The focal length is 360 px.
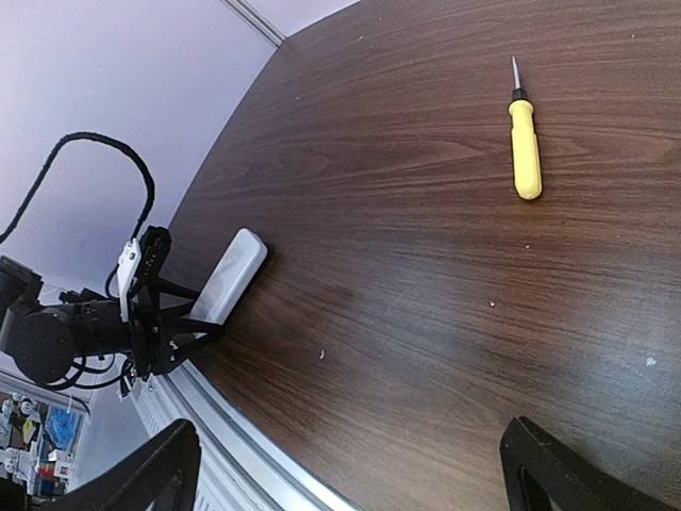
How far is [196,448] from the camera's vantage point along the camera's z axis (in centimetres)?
9.2

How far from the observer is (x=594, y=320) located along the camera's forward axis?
0.161m

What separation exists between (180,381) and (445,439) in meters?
0.337

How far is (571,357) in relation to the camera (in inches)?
6.34

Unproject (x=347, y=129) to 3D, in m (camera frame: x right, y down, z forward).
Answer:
(0.002, -0.141, 0.394)

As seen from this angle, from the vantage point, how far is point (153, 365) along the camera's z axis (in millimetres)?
315

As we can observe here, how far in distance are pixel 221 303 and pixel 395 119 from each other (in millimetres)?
262

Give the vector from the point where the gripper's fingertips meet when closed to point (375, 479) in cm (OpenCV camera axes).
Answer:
(1.7, 8.9, 10.6)

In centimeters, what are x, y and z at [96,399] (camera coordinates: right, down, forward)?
(-52.3, 30.7, 59.0)

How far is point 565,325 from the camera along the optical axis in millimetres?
170

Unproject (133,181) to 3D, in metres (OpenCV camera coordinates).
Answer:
(-0.439, -0.149, 0.650)

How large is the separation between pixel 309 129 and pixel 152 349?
12.88 inches

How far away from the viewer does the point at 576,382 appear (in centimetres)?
15.3

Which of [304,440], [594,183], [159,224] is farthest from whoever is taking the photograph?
[159,224]

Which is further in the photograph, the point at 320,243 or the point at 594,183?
the point at 320,243

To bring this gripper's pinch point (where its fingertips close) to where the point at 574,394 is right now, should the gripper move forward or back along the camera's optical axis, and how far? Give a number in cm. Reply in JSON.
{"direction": "forward", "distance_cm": 5.9}

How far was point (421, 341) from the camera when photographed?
22.5 cm

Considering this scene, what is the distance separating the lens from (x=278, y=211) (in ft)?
1.344

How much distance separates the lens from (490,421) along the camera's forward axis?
0.572ft

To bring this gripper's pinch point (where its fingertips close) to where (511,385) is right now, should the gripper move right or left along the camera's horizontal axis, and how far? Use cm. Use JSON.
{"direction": "right", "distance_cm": 9.0}

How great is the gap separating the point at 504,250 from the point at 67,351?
1.102ft

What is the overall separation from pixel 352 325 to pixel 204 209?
16.09 inches

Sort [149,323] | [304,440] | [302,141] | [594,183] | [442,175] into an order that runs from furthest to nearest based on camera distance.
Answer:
1. [302,141]
2. [149,323]
3. [442,175]
4. [304,440]
5. [594,183]

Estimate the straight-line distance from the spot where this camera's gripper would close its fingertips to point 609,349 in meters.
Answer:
0.147

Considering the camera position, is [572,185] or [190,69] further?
[190,69]

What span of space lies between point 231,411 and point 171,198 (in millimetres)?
548

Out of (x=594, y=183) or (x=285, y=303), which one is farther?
(x=285, y=303)
